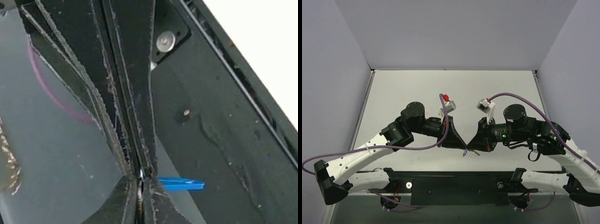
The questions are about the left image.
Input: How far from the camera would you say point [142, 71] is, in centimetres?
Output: I'd estimate 13.4 cm.
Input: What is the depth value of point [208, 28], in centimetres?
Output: It's 53.7 cm away.
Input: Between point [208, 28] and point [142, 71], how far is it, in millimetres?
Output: I'd say 423 mm.
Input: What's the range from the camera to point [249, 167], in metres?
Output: About 0.479 m from the camera.
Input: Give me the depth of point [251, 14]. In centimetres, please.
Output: It's roughly 50.2 cm from the lens.
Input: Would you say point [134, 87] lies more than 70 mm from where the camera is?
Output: Yes.
